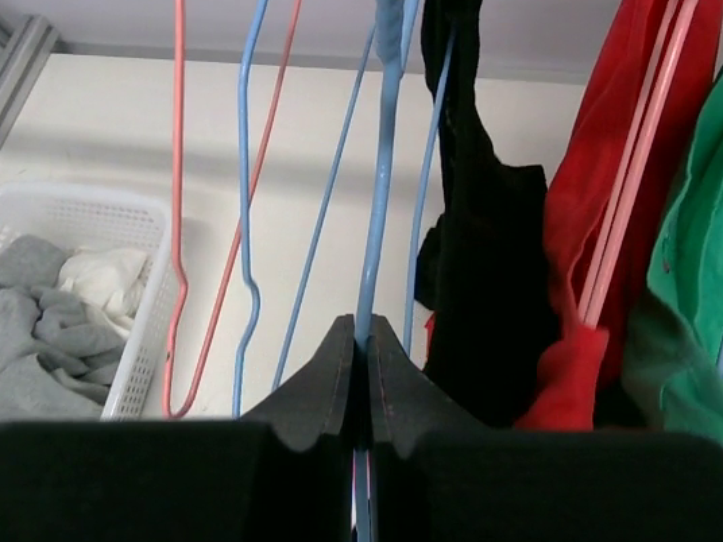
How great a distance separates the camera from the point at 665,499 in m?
0.031

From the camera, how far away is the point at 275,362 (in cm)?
59.0

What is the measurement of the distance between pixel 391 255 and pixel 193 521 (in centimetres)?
57.8

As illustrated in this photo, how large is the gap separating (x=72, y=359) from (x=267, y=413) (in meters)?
0.543

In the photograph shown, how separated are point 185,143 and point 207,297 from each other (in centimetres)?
23.2

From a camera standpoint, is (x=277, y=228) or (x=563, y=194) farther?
(x=277, y=228)

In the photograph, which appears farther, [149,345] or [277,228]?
[277,228]

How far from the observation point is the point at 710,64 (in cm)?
31.9

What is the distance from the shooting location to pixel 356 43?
27.45 inches

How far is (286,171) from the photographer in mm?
675

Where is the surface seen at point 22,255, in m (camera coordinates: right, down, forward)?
(-0.401, -0.018, 0.620)

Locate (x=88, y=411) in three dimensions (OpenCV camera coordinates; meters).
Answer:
(-0.271, 0.140, 0.521)

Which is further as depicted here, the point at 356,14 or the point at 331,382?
the point at 356,14

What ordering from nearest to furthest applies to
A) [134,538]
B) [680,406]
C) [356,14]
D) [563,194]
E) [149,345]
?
[134,538] → [680,406] → [563,194] → [149,345] → [356,14]

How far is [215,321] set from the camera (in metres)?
0.614

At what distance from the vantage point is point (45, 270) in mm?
624

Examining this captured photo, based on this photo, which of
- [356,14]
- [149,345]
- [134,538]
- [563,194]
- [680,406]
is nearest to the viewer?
[134,538]

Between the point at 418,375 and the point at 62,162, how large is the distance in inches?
31.85

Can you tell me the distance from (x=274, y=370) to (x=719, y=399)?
1.536 ft

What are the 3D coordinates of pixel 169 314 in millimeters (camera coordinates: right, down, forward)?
(-224, 51, 614)

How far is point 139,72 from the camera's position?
786mm

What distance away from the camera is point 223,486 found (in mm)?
32

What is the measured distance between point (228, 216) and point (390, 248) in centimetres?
21.5
